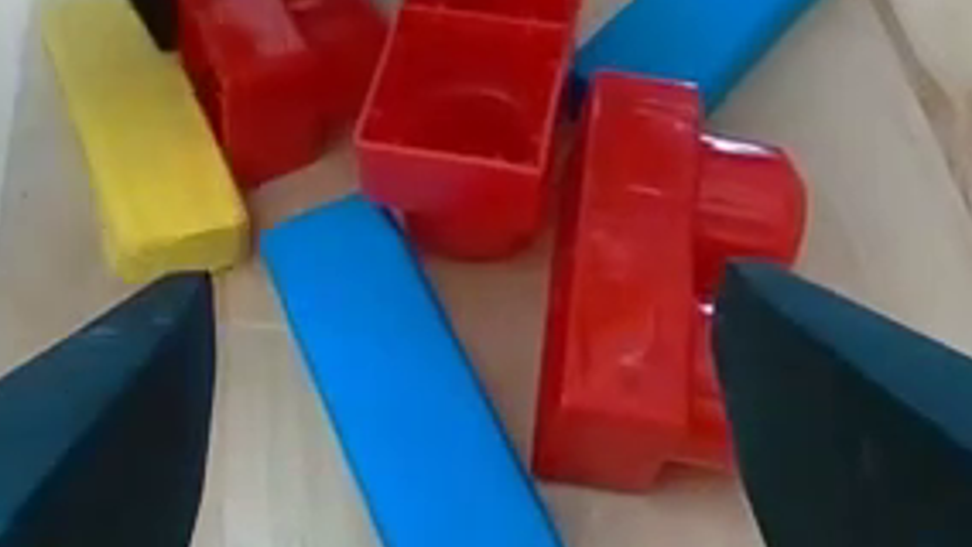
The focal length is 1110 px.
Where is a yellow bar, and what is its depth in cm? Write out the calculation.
Pixel: (142, 135)
Opposite edges: (81, 142), (200, 109)
Span in pixels = sqrt((200 - 81)**2 + (142 - 109)**2) = 123 px
Real span ~ 2.4 cm
Distance = focal length * real span / span in pixels = 1110 * 2.4 / 123 = 21.7 cm
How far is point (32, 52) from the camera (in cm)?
25.3
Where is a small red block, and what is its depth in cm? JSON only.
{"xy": [254, 49], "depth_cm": 20.7}
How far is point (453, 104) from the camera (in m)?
0.20
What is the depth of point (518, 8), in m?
0.21
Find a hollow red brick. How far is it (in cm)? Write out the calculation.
Pixel: (480, 32)
Opposite edges: (386, 56), (561, 88)
Span in pixels = sqrt((561 - 386)**2 + (88 - 56)**2) = 178 px
Real span ~ 3.1 cm
Distance = focal length * real span / span in pixels = 1110 * 3.1 / 178 = 19.3 cm
